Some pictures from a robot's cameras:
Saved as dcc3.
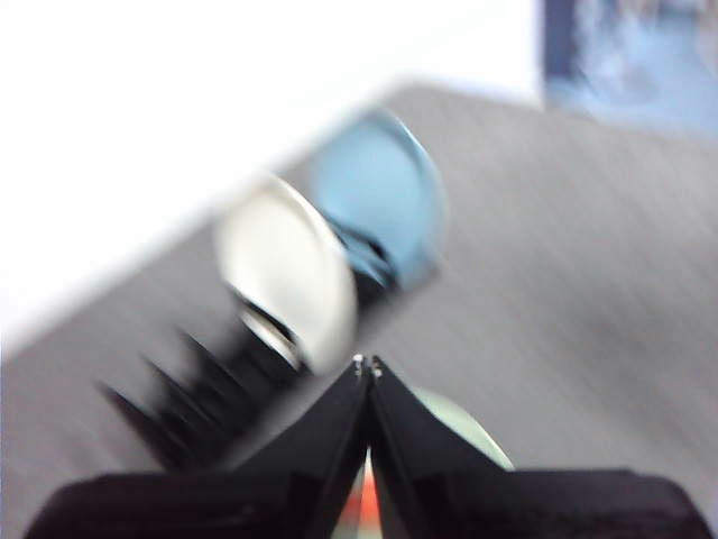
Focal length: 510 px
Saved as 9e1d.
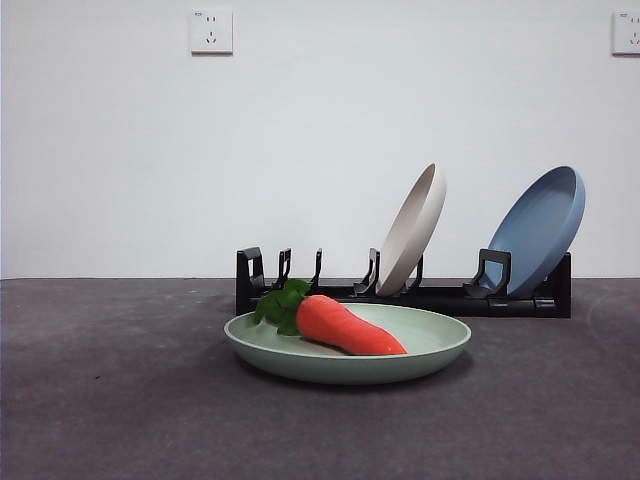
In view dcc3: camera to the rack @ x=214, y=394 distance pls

About 56.7 centimeters

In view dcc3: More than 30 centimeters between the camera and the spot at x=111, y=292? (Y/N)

Y

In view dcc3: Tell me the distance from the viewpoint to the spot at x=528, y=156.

About 83.5 centimeters

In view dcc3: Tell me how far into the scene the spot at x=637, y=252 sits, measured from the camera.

About 64.6 centimeters

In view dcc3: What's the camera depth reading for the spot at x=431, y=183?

About 59.5 centimeters

